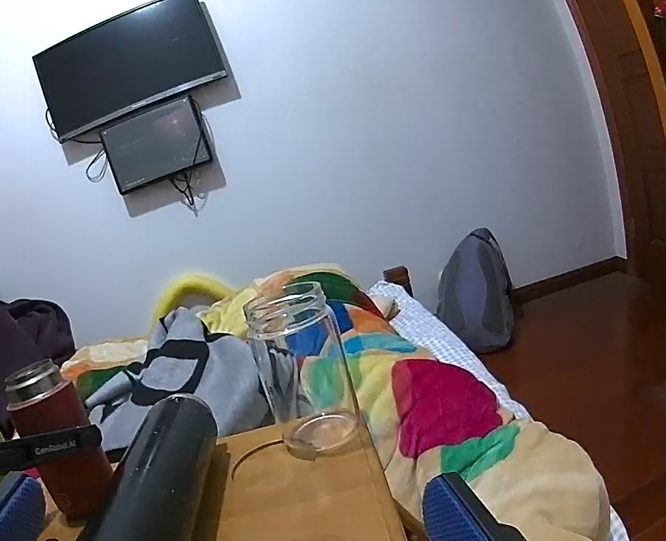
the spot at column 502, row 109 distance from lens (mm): 1894
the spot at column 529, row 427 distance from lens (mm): 458
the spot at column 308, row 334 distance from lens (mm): 314
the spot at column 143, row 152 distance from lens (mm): 1625
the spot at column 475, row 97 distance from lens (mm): 1864
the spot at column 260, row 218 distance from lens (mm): 1816
